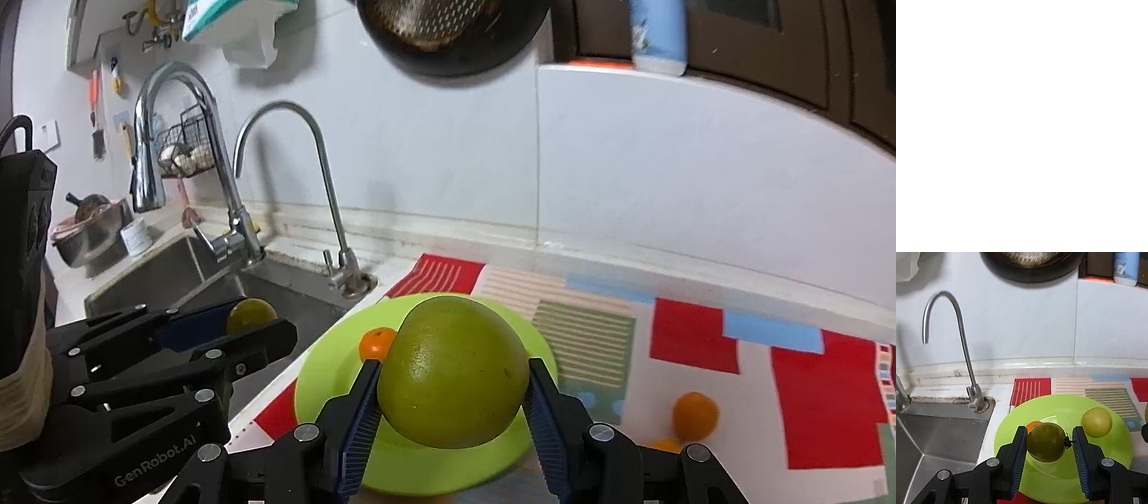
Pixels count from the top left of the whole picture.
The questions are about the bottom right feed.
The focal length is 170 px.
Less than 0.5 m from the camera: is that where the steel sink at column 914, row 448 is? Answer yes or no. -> yes
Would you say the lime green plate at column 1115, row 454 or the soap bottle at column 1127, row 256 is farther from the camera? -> the soap bottle
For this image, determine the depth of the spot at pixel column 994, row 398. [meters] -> 0.382 m
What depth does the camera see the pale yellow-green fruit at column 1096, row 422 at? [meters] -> 0.229 m
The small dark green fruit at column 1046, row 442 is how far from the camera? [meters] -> 0.100 m
